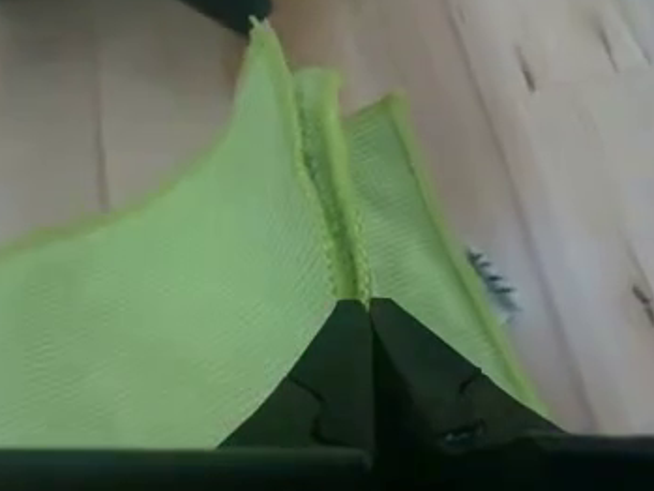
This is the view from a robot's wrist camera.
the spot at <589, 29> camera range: 0.193 m
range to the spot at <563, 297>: 0.173 m
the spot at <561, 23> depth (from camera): 0.195 m
